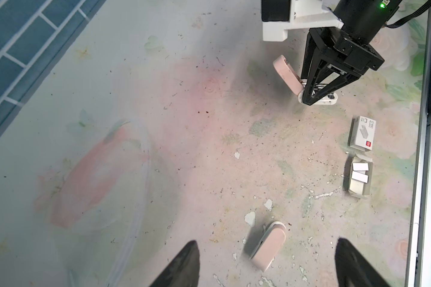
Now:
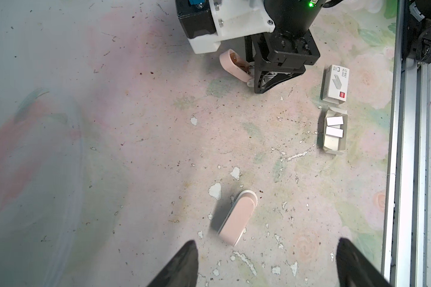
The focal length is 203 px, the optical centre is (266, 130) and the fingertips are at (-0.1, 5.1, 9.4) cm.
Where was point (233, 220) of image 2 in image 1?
[266, 247]
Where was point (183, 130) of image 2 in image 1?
[228, 162]
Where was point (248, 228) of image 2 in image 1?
[276, 257]
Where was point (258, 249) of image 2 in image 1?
[284, 278]
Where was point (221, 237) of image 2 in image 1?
[253, 261]
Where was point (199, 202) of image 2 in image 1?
[235, 226]
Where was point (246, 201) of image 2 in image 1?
[278, 232]
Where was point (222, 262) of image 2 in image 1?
[251, 285]
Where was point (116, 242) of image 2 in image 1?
[166, 252]
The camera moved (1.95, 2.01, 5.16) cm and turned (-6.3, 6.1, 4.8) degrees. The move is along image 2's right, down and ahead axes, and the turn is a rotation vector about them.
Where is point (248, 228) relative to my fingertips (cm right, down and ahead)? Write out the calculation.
Match in image 1: (276, 257)
Lens distortion: small
Without the rotation = (276, 257) rotated by (6.3, -6.1, -4.8) degrees = (263, 227)
Parallax in x = 263 - 248 = 15 px
Pixels from centre = 263 - 266 = -3 px
Depth = (focal length * move right - pixels from centre * move ahead) / parallax = (203 * 1.95 - (-3) * 5.16) / 15 = (395.85 - (-15.48)) / 15 = 411.33 / 15 = 27.4 cm
Right of the camera: about -2.4 cm
Down from the camera: about 12.3 cm
Offset = (right, down, depth) - fingertips = (-2.4, 12.3, 27.4) - (-0.1, 5.1, 9.4) = (-2.3, 7.2, 18.0) cm
Is that point where the fingertips would close? no
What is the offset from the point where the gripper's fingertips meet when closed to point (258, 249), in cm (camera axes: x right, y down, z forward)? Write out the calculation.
Match in image 1: (284, 278)
Lens distortion: small
Without the rotation = (284, 278) rotated by (6.3, -6.1, -4.8) degrees = (272, 244)
Parallax in x = 272 - 258 = 14 px
Pixels from centre = 272 - 266 = 6 px
Depth = (focal length * move right - pixels from centre * move ahead) / parallax = (203 * 1.95 - 6 * 5.16) / 14 = (395.85 - 30.96) / 14 = 364.89 / 14 = 26.1 cm
Right of the camera: about -0.9 cm
Down from the camera: about 14.2 cm
Offset = (right, down, depth) - fingertips = (-0.9, 14.2, 26.1) - (-0.1, 5.1, 9.4) = (-0.8, 9.1, 16.7) cm
Is that point where the fingertips would close? no
